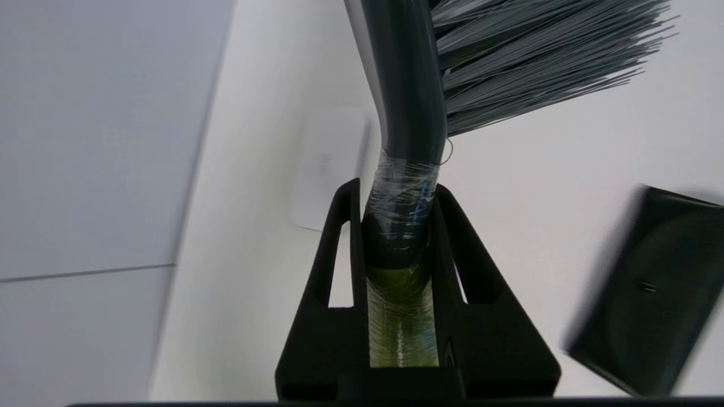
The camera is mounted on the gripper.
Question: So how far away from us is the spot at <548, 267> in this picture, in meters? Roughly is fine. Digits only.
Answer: 0.34

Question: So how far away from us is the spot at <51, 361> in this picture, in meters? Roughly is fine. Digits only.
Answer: 0.35

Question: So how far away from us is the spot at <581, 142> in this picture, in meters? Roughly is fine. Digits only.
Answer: 0.34

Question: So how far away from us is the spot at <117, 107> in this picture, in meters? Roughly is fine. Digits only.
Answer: 0.35

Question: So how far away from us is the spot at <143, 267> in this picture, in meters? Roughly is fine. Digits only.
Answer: 0.41

